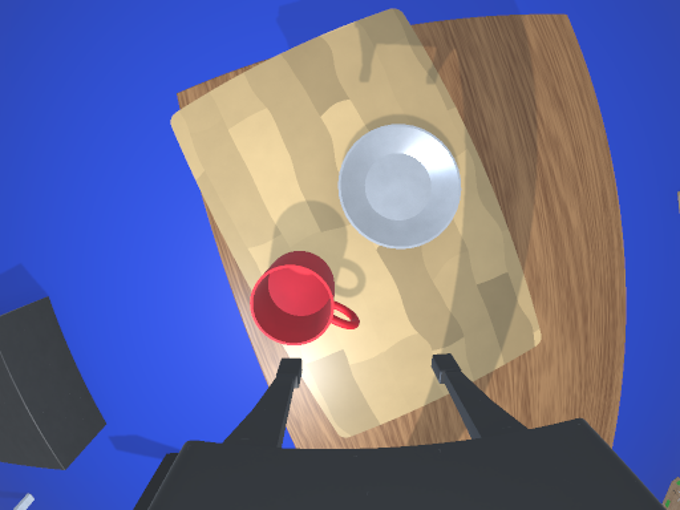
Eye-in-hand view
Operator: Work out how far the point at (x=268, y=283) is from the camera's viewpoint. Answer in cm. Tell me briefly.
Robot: About 45cm from the camera.
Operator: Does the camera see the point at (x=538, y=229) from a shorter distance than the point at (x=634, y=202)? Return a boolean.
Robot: true
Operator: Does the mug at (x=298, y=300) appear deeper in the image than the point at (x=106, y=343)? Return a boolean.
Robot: false
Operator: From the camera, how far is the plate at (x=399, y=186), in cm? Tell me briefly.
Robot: About 43cm.
